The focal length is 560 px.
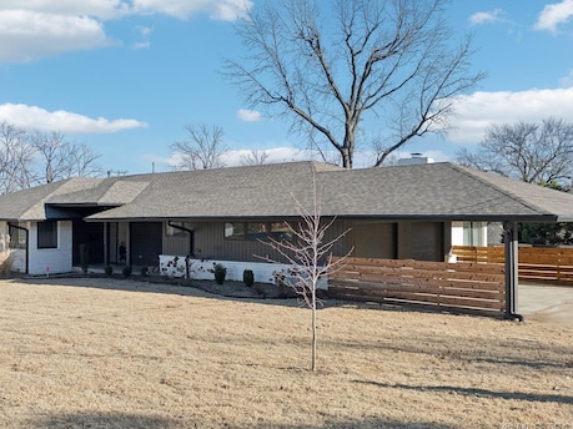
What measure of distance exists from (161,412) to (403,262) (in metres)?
8.22

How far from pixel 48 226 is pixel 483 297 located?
16379 mm

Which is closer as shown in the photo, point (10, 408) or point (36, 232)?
point (10, 408)

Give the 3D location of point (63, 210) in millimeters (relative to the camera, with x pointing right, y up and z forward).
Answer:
(-8667, 168, 21988)

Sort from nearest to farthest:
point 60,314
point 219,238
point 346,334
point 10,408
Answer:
point 10,408 → point 346,334 → point 60,314 → point 219,238

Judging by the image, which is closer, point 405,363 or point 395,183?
point 405,363

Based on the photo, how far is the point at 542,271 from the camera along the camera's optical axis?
667 inches

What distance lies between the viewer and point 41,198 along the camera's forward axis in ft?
72.6

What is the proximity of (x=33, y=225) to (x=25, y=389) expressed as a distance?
51.5 feet

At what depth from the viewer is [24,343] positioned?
9005mm

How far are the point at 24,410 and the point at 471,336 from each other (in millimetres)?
6904

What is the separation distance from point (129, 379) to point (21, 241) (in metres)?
16.4

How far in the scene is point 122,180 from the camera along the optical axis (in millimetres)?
25539

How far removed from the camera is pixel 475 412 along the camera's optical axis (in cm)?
568

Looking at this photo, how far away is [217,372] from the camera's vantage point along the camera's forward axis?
23.7 ft

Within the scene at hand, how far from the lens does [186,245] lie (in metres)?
19.1

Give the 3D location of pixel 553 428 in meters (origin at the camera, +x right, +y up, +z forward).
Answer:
(2.49, -2.00, 5.21)

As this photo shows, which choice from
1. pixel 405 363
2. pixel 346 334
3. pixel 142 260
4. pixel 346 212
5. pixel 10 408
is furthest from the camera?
pixel 142 260

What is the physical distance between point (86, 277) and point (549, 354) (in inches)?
628

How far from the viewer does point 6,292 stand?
15879mm

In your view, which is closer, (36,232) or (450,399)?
(450,399)

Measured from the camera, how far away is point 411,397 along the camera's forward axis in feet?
20.3

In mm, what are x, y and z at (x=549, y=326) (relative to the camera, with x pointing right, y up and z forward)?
(4855, -2059, 10304)
